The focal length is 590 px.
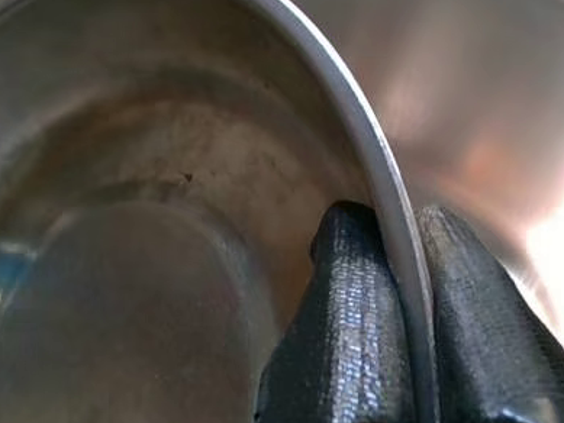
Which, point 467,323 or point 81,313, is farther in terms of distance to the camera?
point 81,313

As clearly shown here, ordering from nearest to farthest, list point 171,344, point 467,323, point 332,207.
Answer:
point 467,323, point 332,207, point 171,344

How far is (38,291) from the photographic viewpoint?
6.96 inches

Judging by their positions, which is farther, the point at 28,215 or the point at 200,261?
the point at 28,215

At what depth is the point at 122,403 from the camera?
144 millimetres

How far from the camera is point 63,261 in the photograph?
175 millimetres

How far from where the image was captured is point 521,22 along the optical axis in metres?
0.329

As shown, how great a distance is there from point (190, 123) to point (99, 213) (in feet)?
0.136

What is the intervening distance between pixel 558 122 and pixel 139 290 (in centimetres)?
28.3

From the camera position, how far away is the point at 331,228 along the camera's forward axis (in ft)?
0.277

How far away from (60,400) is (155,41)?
0.094 m

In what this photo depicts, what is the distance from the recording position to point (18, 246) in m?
0.185

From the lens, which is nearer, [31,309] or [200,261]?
[200,261]

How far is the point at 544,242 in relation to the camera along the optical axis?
0.366 m

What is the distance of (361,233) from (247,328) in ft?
0.192

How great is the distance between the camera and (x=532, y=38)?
32.9 cm

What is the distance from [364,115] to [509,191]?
0.330 m

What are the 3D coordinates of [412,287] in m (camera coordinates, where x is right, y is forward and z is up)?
(0.016, 0.072, -0.009)

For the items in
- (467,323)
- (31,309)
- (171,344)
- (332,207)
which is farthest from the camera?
(31,309)

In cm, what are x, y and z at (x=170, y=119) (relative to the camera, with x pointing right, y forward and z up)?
(-2.9, 15.6, 2.4)

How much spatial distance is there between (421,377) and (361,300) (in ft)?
0.036

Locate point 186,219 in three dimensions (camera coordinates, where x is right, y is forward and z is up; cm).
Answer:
(-2.4, 15.2, -0.2)

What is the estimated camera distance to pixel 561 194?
0.347 m
